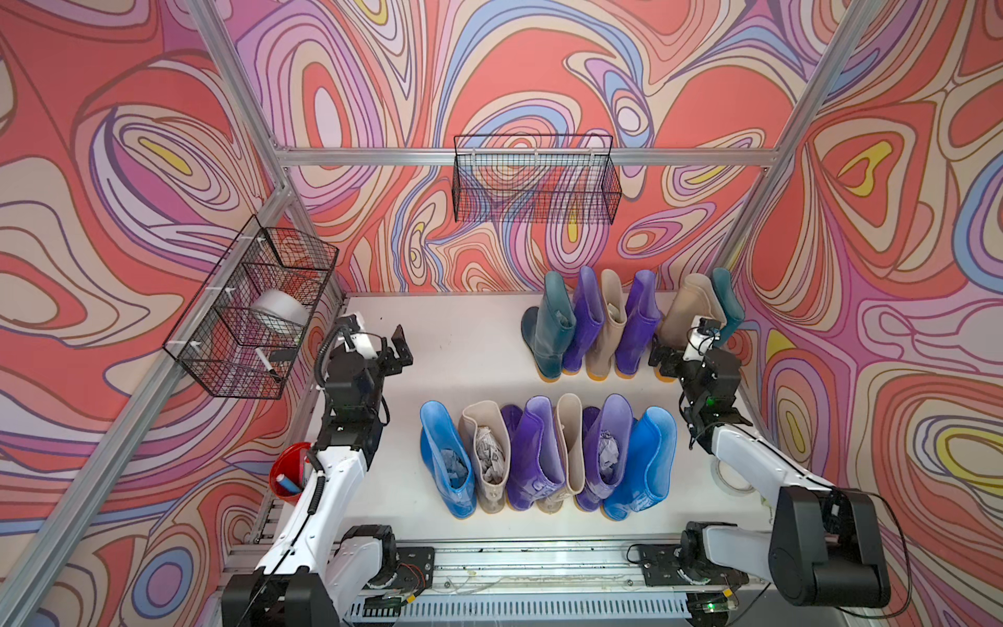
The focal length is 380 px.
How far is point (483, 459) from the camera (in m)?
0.706
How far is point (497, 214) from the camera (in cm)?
106.0
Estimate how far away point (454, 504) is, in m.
0.762
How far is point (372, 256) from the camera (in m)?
1.152
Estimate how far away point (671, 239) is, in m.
1.120
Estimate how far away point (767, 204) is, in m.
0.982
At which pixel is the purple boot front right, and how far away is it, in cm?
(606, 430), 75.4 cm
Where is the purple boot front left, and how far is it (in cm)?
(533, 435), 69.0 cm
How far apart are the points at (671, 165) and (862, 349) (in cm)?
56.9
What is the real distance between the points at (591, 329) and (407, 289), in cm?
67.0
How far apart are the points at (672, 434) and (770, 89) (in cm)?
77.5
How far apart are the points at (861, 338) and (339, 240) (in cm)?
123.1
